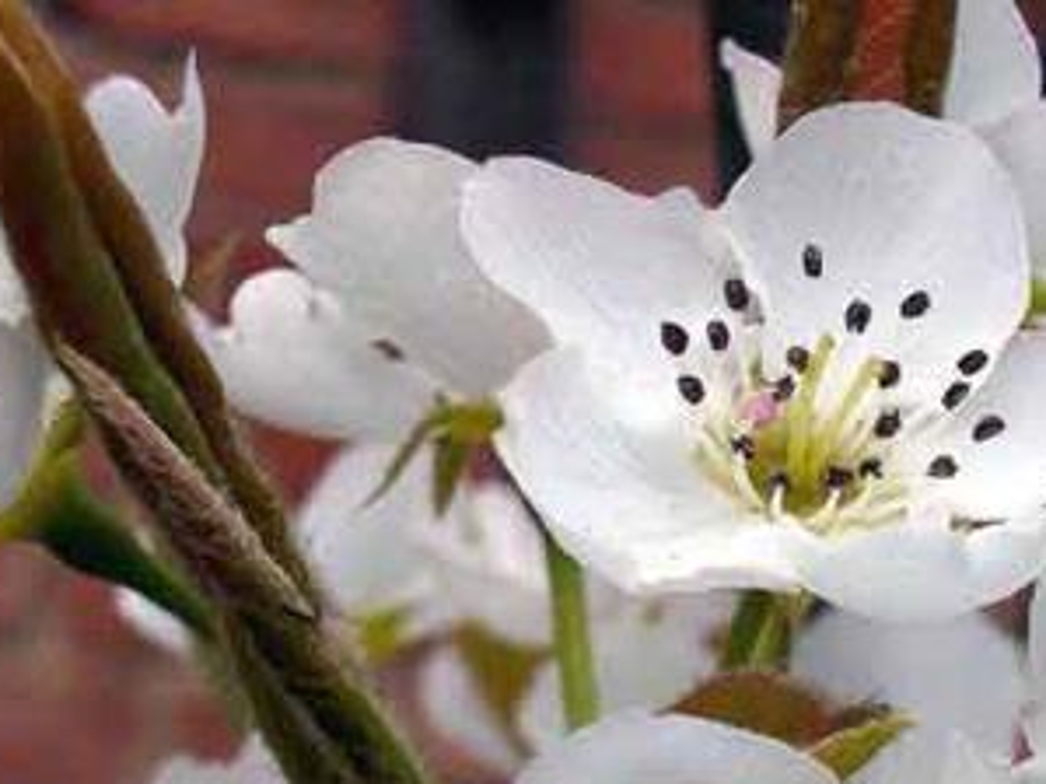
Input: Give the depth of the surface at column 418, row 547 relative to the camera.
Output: 21.7 cm.
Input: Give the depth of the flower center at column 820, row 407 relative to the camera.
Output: 18.9 cm.
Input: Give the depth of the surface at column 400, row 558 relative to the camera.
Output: 22.0 cm.
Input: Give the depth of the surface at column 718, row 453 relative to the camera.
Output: 18.6 cm.
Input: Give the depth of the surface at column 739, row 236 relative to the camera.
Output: 18.6 cm.
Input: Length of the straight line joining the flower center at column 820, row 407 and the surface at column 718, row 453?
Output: 0.5 cm.
